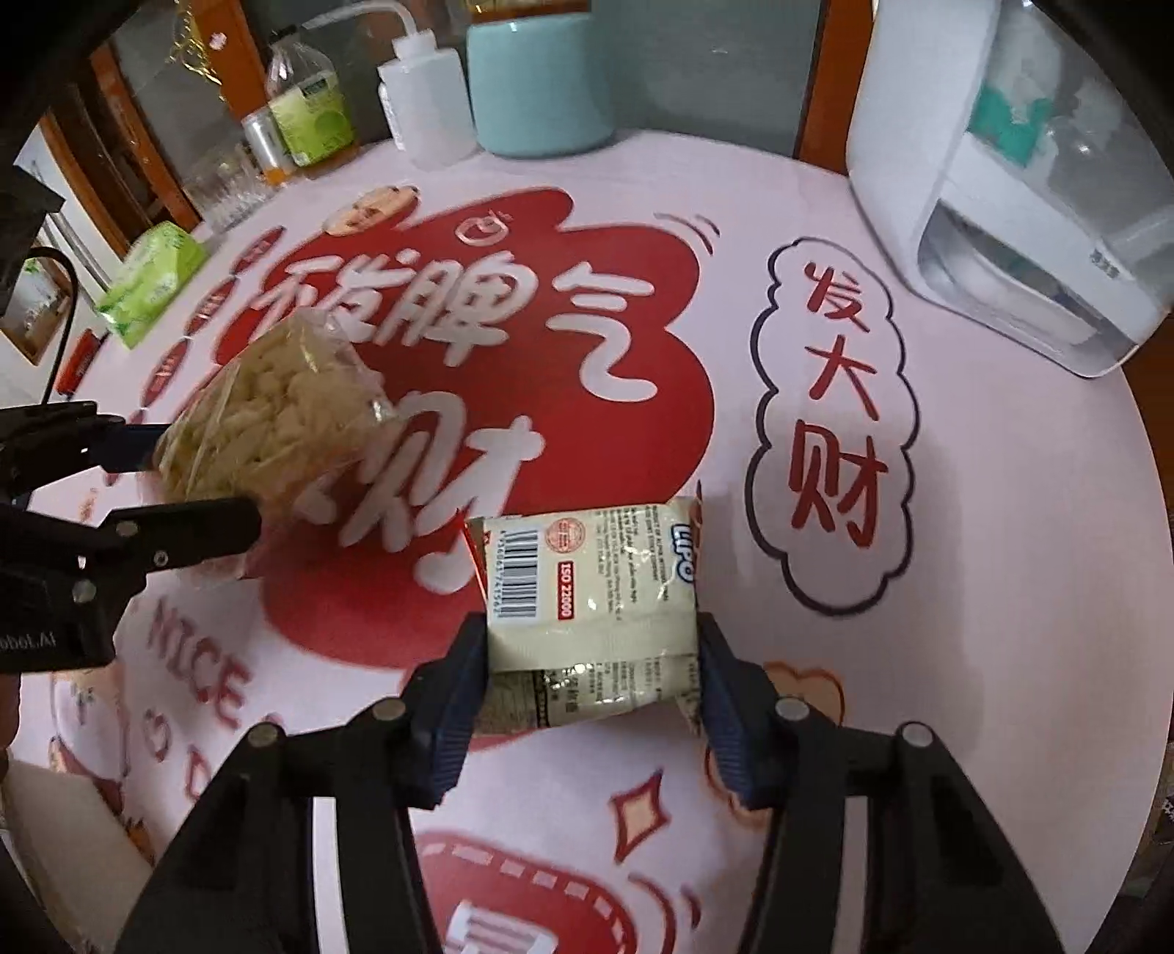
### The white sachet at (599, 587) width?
0.050 meters

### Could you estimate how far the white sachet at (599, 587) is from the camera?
0.106 meters

